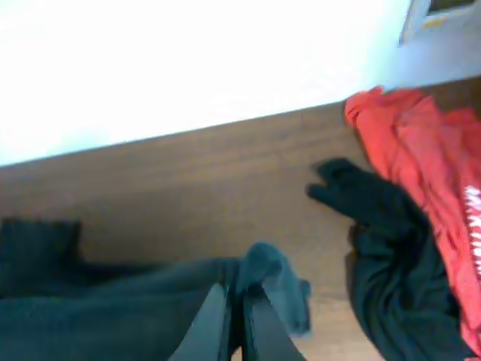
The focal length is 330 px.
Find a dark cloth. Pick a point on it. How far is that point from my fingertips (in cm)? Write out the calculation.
Where the fingertips would meet: pixel (234, 298), depth ≈ 9.5 cm
Dark cloth: pixel (404, 304), depth ≈ 49.7 cm
Ahead = object depth - fingertip depth = 49.7 - 9.5 = 40.2 cm
Right of the fingertips ≈ 26.0 cm
Down from the fingertips ≈ 15.8 cm
Total distance = √(ahead² + right² + down²) = √(40.2² + 26.0² + 15.8²) = 50.4 cm
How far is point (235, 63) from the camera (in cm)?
63.3
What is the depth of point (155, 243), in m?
0.639
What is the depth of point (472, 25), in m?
0.612
